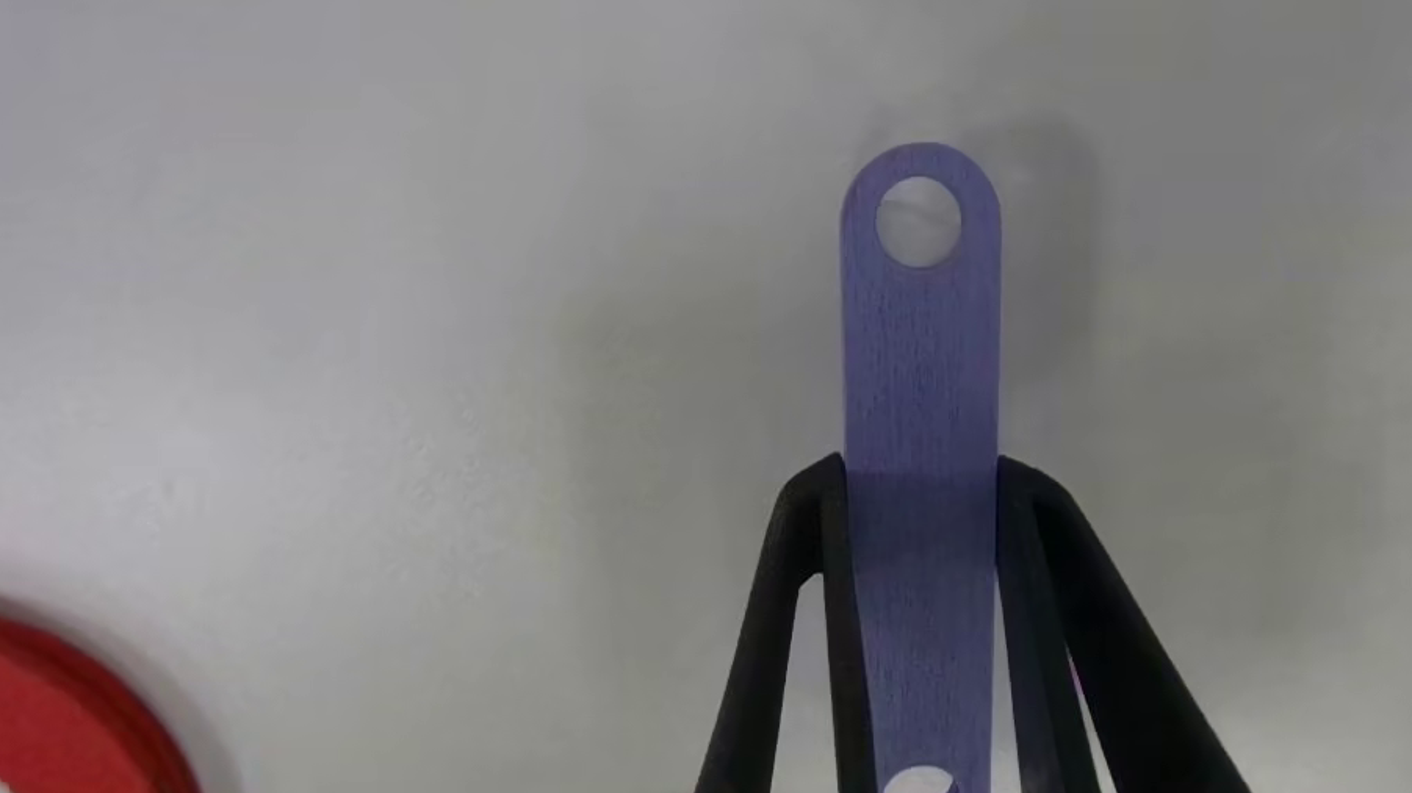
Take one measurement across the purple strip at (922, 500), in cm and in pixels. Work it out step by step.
Actual size ≈ 1.7 cm
Edges: (850, 500), (994, 500)
Size in the image = 994 - 850 = 144 px
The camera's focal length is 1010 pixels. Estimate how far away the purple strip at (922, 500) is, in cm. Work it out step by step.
Depth = focal length * actual size / size in the image = 1010 * 1.7 / 144 = 11.9 cm
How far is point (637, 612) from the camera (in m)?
0.147
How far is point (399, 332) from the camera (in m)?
0.137
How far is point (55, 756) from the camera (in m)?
0.145
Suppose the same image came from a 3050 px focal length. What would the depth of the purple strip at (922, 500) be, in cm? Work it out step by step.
Depth = focal length * actual size / size in the image = 3050 * 1.7 / 144 = 36.0 cm
